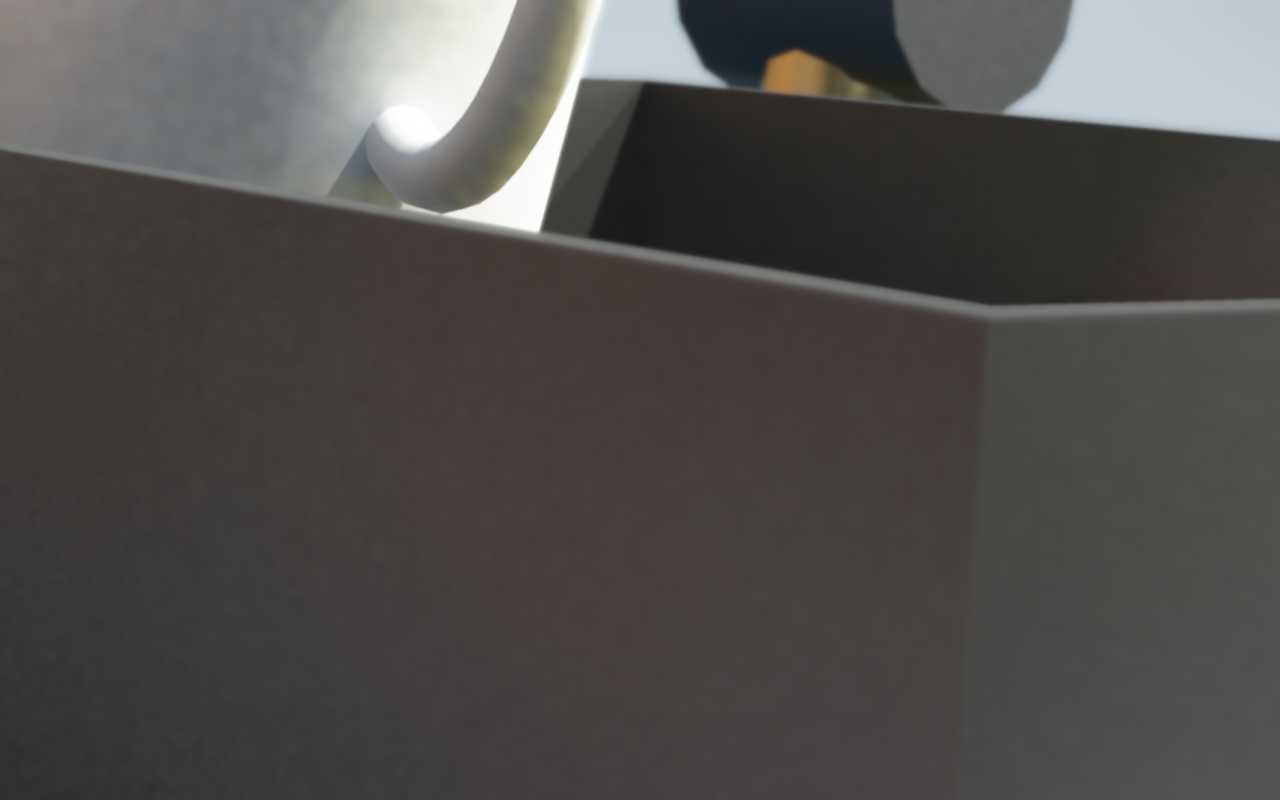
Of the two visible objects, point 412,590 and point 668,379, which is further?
point 412,590

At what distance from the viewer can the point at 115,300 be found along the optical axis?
29.5cm

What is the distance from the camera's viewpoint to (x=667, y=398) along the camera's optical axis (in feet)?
0.74

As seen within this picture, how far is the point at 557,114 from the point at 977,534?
0.796ft

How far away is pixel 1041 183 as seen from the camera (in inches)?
21.93

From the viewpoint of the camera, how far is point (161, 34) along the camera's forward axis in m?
0.41

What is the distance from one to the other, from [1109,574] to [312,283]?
85 millimetres

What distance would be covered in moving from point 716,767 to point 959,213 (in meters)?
0.36

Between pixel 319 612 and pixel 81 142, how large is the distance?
16.2 centimetres

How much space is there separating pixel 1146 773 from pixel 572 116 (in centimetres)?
43.5

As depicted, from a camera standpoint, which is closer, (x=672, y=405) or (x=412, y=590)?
(x=672, y=405)

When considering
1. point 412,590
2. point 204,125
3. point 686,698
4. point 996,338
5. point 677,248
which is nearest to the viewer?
point 996,338

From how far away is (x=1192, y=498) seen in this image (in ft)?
0.70

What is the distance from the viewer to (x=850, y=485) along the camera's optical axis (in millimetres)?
211

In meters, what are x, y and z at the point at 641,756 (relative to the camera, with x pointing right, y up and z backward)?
(0.000, -0.026, -0.231)

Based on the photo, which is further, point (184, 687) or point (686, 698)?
point (184, 687)

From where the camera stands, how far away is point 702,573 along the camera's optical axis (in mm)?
225

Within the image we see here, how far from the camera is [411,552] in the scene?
10.05 inches

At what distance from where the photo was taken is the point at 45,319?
1.006 feet

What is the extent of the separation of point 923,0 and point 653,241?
195 mm

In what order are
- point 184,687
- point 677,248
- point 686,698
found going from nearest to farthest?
point 686,698 → point 184,687 → point 677,248

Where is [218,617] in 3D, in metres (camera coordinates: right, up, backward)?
(-0.038, -0.020, -0.281)

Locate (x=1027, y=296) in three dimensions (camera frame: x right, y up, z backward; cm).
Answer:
(6.9, 1.9, -56.1)
